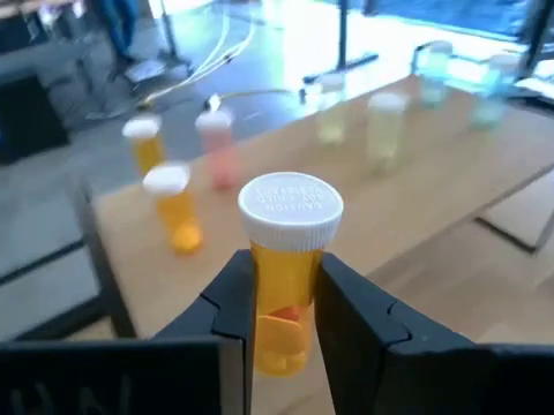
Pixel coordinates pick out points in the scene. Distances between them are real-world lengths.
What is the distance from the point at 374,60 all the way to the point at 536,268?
2.549 m

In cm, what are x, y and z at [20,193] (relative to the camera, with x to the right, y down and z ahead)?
(-146.5, -8.3, 202.5)

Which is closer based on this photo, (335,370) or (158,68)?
(335,370)

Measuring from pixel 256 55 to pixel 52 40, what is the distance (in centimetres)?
145.4

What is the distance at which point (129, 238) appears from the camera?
282 millimetres

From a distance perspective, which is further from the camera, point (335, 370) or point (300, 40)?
point (300, 40)

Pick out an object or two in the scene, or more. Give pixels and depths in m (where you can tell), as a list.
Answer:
- shelf board (260, 173)
- orange medicine bottle (282, 302): 0.102 m

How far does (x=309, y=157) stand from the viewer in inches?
13.91

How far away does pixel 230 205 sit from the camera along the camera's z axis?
0.306 meters

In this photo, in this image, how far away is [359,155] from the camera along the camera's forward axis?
35.1 cm

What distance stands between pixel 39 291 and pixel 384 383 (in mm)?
1764

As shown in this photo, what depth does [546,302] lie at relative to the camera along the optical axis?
1.272 feet

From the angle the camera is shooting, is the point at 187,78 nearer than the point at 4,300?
No

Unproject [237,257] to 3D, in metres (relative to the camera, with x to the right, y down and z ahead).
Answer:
(-0.011, 0.014, 0.102)

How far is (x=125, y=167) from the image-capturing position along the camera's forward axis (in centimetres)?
210.5

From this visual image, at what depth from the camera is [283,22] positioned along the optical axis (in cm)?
358.0

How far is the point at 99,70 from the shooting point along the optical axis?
9.257 feet

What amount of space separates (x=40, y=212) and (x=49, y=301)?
0.653 m
